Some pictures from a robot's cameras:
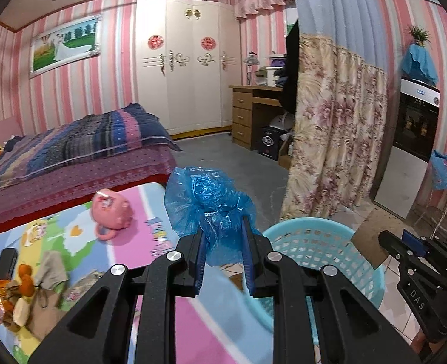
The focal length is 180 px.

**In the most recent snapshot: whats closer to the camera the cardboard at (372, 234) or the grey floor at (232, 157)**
the cardboard

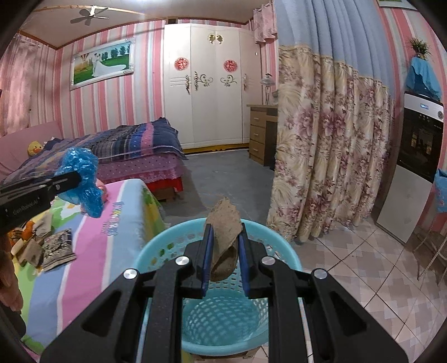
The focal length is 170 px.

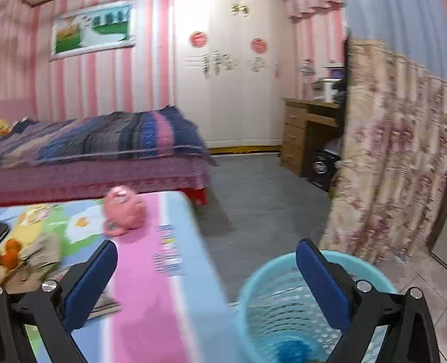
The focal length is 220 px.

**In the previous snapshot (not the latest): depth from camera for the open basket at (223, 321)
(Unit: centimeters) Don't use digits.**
thirty-one centimetres

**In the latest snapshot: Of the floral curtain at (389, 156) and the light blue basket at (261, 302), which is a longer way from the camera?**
the floral curtain

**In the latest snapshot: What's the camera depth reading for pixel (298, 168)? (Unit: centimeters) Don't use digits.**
two hundred four centimetres

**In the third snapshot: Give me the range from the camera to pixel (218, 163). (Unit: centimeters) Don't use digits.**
two hundred thirty-five centimetres

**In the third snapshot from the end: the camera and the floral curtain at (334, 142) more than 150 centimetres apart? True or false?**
false

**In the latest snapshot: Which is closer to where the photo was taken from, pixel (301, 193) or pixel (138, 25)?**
pixel (301, 193)

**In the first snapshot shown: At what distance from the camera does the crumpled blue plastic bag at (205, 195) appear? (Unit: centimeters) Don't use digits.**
twelve centimetres

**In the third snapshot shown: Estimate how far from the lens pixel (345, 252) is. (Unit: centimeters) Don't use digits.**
seventy-one centimetres

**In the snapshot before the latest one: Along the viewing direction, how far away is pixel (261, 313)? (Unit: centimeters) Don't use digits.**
twenty-nine centimetres

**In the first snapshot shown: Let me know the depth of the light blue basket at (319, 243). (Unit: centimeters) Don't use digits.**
thirty-four centimetres

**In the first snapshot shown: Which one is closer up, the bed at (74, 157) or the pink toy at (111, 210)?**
the pink toy

